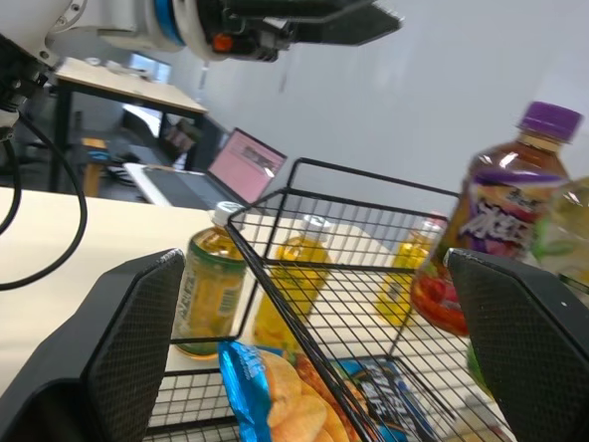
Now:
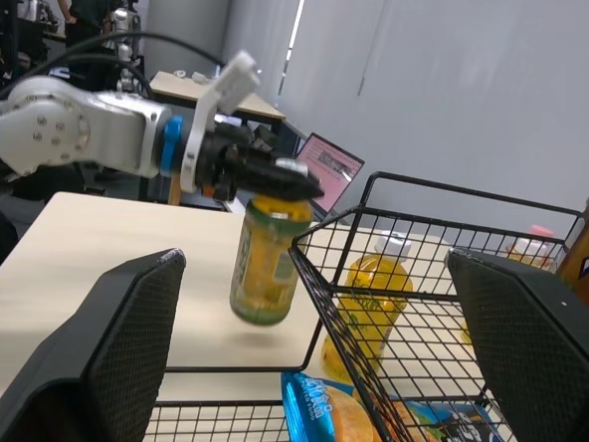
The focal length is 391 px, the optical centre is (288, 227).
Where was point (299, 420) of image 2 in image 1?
[236, 381]
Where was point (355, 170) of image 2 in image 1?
[278, 165]
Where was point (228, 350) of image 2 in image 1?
hidden
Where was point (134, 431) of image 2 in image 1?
on the gripper
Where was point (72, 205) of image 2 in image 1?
out of view
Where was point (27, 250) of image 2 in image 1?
out of view
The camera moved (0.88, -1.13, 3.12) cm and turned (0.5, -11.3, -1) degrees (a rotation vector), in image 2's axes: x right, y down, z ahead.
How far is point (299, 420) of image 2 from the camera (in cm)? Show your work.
Match in image 1: (236, 381)
Lens distortion: small
With the camera's turn undone = (236, 381) rotated by (-0.5, 11.3, 1) degrees = (311, 384)
Shift in y = 384 - 420 = -36 px
Pixels from centre = 384 - 227 = 157 px
Depth = (focal length × move down - pixels from centre × move ahead) / shift = (391 × (-1.13) - 157 × 3.12) / (-36) = (-441.83 - 489.84) / (-36) = -931.67 / (-36) = 25.9 cm
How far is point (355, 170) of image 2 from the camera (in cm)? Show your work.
Match in image 1: (278, 165)
Lens distortion: small
With the camera's turn undone = (278, 165) rotated by (-0.5, 11.3, 1) degrees = (357, 168)
Shift in x = 357 - 355 = 2 px, too small to triangulate
Estimated depth ≈ 107.3 cm
